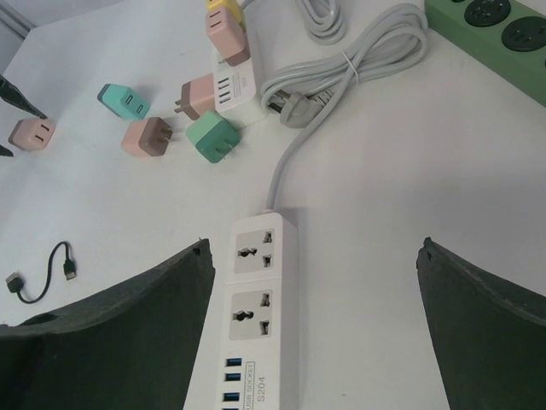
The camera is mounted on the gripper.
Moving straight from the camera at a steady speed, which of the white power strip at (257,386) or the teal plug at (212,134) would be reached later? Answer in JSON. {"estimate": "the teal plug"}
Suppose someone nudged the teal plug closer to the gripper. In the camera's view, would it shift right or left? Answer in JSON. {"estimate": "right"}
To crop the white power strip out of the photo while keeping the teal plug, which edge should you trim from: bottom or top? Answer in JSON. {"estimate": "bottom"}
